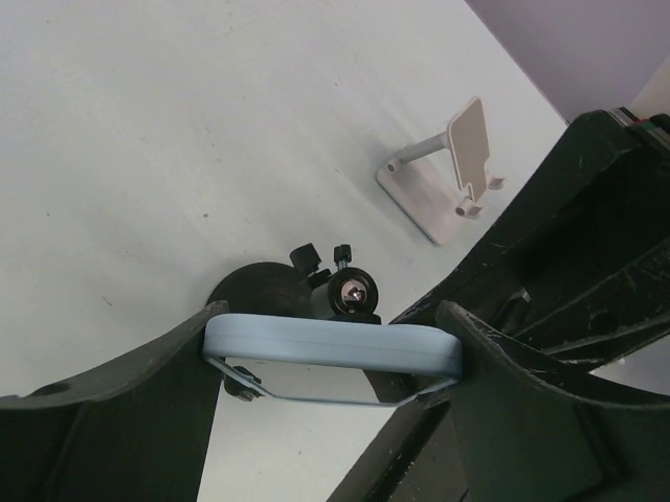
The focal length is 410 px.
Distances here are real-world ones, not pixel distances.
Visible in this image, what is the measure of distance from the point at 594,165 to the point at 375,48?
1.413 feet

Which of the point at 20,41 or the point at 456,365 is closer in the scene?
the point at 456,365

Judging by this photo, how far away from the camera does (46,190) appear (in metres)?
0.314

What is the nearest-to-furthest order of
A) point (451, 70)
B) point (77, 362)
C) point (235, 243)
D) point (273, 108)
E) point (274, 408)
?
point (77, 362), point (274, 408), point (235, 243), point (273, 108), point (451, 70)

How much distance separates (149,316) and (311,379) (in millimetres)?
236

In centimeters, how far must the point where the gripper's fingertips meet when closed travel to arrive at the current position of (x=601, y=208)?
10.5

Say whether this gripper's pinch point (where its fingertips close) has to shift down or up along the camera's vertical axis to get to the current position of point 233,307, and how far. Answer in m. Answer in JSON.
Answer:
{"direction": "down", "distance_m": 0.026}

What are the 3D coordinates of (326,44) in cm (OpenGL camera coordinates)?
(-1.4, 24.4, -47.3)

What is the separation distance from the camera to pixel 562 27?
61.5cm

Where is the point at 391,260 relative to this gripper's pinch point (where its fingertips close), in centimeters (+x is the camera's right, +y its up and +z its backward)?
(5.6, 1.1, -27.2)

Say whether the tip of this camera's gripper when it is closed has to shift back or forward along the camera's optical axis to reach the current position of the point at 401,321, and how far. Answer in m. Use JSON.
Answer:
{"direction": "forward", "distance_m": 0.039}

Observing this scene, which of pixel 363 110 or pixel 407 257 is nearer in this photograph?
pixel 407 257

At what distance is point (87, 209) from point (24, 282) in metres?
0.069

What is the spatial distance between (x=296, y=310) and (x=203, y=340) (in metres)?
0.229

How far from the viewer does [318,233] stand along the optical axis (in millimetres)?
397

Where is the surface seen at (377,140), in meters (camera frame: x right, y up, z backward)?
(0.044, 0.128, -0.461)

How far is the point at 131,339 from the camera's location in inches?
12.12

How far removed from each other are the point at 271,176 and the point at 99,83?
167 mm

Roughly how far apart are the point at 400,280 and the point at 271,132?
0.199m

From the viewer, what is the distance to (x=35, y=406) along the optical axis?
0.061m

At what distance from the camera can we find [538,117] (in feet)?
1.965

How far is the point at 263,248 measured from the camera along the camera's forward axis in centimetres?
37.0

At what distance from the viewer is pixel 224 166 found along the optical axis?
14.89 inches

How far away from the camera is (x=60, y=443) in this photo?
60mm

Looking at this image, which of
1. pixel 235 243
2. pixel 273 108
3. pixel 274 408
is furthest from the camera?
pixel 273 108

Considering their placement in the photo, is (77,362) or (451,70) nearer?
(77,362)

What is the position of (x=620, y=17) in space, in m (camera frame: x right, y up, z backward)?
(0.393, 0.331, -0.565)
